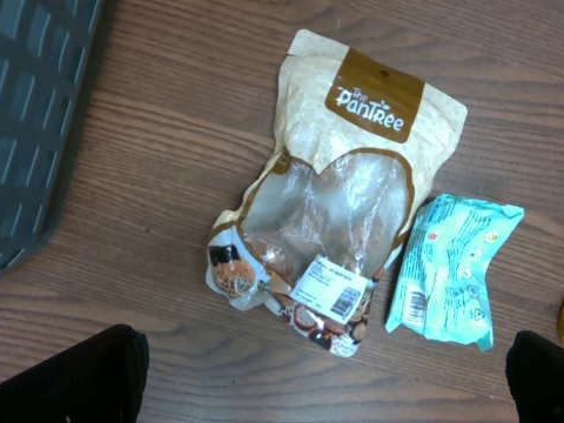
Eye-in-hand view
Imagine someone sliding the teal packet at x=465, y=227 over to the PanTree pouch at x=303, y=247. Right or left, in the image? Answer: left
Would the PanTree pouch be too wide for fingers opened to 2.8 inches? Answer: yes
